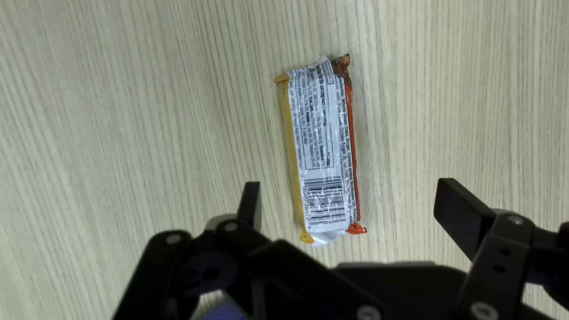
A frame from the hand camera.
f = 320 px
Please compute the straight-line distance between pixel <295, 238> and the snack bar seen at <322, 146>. 3.2 inches
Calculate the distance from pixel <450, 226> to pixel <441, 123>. 4.1 inches
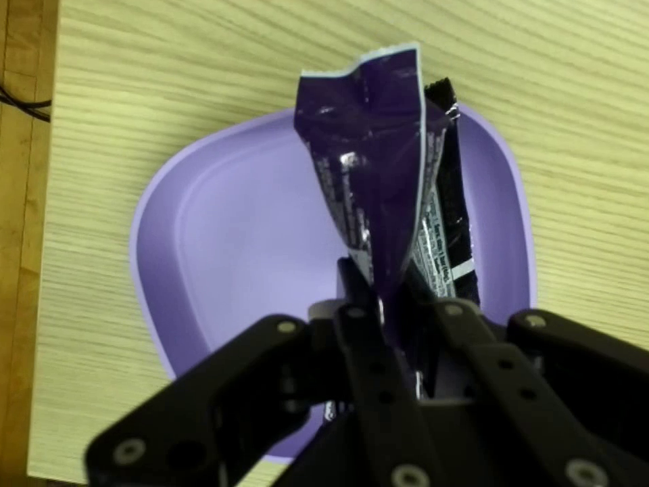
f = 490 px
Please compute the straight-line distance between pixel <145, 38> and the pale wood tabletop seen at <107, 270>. 4.6 inches
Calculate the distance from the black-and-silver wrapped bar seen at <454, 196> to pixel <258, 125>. 3.6 inches
